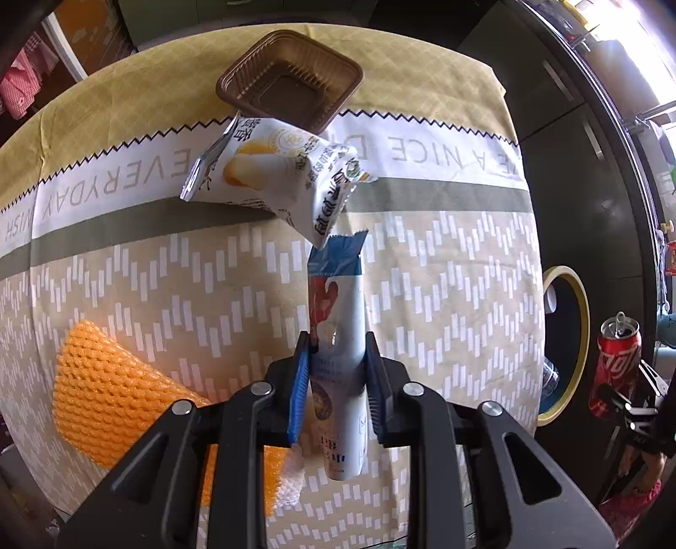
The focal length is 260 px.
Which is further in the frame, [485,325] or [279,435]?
[485,325]

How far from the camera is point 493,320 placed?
16.4 cm

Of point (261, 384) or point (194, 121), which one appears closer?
point (261, 384)

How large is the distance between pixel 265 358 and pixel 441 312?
0.358 ft

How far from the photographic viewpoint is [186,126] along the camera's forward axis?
126 millimetres

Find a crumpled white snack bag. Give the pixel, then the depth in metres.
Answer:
(278, 168), 0.102 metres

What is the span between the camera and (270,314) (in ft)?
0.432

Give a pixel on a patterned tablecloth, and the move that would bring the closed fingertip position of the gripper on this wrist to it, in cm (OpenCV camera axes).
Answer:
(442, 295), offset (6.8, -2.3, 2.5)

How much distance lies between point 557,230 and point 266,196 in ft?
2.365

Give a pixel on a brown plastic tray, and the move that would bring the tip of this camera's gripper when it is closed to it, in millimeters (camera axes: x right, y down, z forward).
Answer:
(292, 77), offset (-29, -171, 7)

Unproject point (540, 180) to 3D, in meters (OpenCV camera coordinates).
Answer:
(0.541, -0.255, 0.492)

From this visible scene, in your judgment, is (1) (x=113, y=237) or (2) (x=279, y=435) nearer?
(2) (x=279, y=435)

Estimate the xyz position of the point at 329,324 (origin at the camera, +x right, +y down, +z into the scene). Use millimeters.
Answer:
(-2, 19, 102)

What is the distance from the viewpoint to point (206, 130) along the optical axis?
0.130 meters

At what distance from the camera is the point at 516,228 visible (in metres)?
0.178

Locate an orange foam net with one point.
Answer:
[105, 380]

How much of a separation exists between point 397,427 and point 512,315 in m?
0.161

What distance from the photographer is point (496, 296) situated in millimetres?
167

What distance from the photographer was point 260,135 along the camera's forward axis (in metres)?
0.102

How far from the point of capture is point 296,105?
0.140 metres

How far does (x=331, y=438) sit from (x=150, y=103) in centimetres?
23.5
